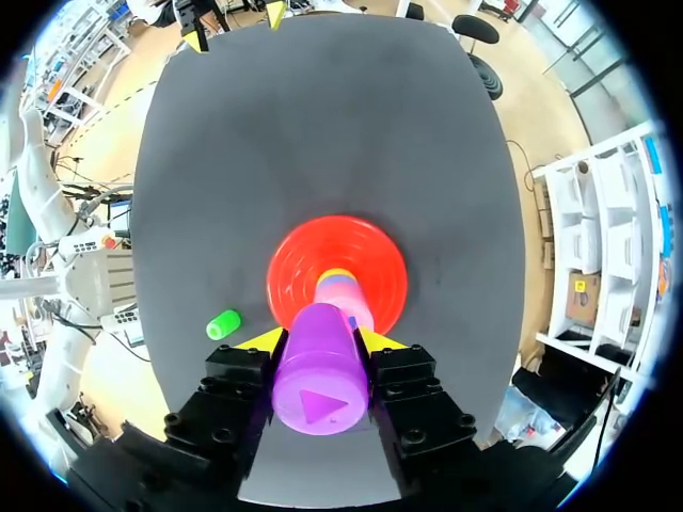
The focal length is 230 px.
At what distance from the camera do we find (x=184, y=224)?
28.6 cm

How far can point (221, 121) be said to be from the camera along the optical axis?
0.935 ft

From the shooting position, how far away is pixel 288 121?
28.1 cm

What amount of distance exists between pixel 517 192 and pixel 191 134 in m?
0.544

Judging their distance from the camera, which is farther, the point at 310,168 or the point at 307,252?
the point at 310,168

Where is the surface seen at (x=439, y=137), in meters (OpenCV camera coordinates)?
(0.162, -0.165, 0.273)

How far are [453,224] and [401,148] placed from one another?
124mm

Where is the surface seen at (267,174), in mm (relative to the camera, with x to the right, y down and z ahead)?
(-82, -100, 282)

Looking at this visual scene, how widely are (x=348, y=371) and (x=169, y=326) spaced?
1.161 ft

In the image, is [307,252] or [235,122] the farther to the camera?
[235,122]

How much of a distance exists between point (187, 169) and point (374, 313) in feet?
1.118

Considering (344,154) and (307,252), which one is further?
(344,154)

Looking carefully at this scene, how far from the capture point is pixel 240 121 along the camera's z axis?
11.18 inches

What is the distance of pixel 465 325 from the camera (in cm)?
27.0

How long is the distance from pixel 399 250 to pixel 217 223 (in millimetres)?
246

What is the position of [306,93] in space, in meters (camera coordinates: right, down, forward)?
(-0.033, -0.235, 0.280)

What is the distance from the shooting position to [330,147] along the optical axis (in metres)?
0.279

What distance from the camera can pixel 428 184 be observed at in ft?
0.899

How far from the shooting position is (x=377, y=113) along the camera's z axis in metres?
0.277

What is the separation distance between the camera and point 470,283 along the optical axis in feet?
0.889

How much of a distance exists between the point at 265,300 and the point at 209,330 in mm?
83
